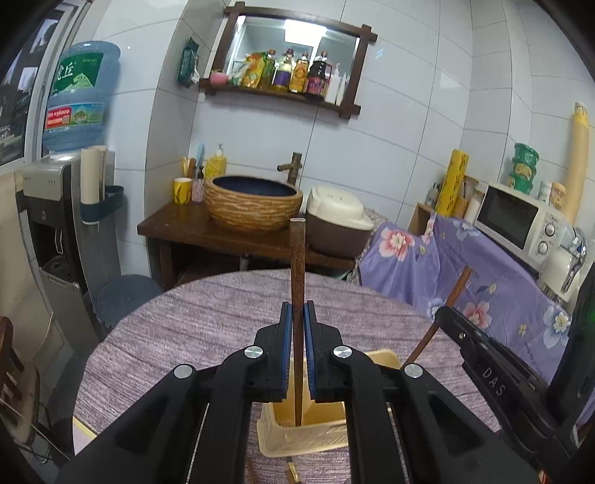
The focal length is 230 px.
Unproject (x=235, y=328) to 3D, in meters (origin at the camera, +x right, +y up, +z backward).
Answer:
(-0.117, -0.146, -0.397)

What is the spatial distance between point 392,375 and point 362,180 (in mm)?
1170

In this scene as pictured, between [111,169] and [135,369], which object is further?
[111,169]

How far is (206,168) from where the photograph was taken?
3.157 ft

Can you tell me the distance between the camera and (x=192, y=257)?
1007 millimetres

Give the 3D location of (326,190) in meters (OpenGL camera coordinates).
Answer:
(0.103, 0.214, -0.805)

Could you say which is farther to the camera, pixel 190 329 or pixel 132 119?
pixel 132 119

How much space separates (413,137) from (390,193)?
13.81 inches

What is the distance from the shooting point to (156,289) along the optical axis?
0.77 metres

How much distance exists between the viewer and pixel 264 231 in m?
0.78

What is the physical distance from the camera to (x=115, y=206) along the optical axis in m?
0.58

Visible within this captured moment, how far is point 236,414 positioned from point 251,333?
37.2 centimetres

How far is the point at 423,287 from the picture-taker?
82.4cm

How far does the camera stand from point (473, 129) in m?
0.89

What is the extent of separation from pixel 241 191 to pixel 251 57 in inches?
25.58

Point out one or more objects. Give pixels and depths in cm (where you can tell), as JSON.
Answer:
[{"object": "purple round table", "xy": [186, 334], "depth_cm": 34.9}, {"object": "rice cooker", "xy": [336, 219], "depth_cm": 68.3}, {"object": "woven basin", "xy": [252, 203], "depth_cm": 69.8}, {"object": "microwave", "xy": [520, 219]}, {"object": "cream plastic utensil holder", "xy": [304, 439], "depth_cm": 16.0}, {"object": "brown wooden chopstick", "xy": [298, 268], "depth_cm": 10.7}]

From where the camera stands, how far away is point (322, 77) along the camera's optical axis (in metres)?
0.78

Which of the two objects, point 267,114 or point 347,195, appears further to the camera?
point 267,114
